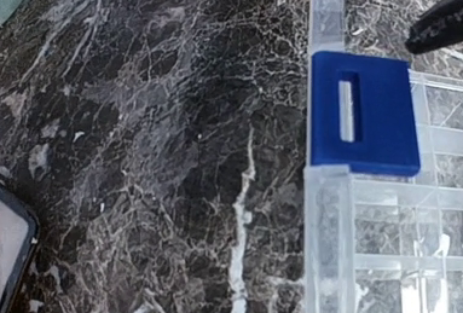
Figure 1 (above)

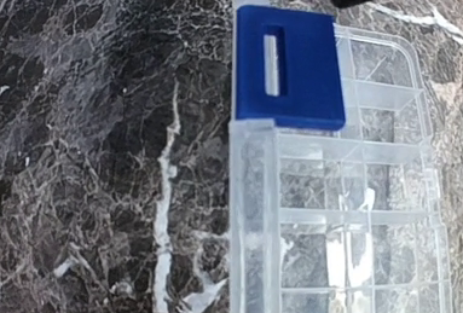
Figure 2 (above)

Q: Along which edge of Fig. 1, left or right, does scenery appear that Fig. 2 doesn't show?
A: Left.
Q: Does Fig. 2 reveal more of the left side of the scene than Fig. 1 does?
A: No.
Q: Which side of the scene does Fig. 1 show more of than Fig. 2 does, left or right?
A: Left.
